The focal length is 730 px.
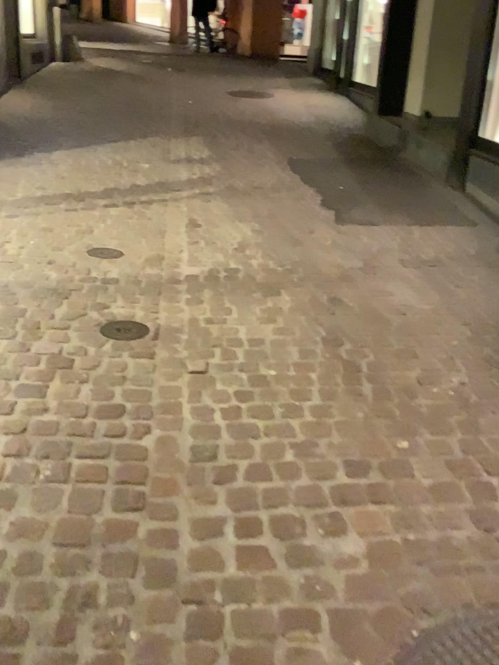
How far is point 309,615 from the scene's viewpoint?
1707 mm

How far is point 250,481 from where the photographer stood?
2.15 m

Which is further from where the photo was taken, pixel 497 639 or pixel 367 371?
pixel 367 371

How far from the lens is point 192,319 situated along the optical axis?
3.15 m

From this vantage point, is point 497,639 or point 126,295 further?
point 126,295

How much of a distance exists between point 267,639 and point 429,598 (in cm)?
41

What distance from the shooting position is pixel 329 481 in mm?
2152

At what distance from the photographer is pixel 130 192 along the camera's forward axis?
4927 mm

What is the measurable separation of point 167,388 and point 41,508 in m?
0.74

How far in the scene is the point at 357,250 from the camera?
4.03 m

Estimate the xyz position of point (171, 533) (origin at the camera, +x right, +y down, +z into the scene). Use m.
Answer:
(-0.20, 0.53, 1.94)

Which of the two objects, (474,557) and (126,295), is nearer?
(474,557)

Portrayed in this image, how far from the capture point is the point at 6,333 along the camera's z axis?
2868 millimetres

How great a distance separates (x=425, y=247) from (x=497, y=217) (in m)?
0.91

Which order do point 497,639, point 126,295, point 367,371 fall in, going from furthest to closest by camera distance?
point 126,295 → point 367,371 → point 497,639

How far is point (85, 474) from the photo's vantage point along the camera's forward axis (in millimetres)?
2130

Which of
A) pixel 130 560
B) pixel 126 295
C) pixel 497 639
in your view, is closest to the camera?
pixel 497 639

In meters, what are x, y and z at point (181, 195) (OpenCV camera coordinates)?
(-0.46, -0.93, 4.92)

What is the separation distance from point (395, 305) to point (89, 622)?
212 cm

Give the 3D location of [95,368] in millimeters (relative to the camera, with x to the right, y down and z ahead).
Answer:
(-565, 130, 2697)

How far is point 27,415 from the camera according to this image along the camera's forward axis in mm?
2372

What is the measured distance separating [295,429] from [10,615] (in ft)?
3.48

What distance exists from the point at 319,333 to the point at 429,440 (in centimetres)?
84
